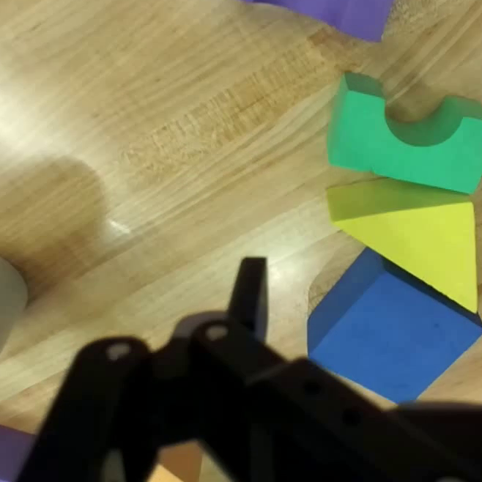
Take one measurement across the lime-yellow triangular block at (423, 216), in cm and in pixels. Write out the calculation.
True size ≈ 4.5 cm
Opposite edges: (394, 264), (441, 189)
Size in the image = √((441 − 394)² + (264 − 189)²) = 89 px
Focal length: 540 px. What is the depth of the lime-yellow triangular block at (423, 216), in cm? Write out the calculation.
Distance = focal length × true size ÷ size in the image = 540 × 4.5 ÷ 89 = 27.3 cm
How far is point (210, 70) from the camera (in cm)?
27.1
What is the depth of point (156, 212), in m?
0.308
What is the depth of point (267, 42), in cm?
26.5
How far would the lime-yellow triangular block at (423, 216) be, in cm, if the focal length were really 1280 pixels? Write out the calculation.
Distance = focal length × true size ÷ size in the image = 1280 × 4.5 ÷ 89 = 64.7 cm
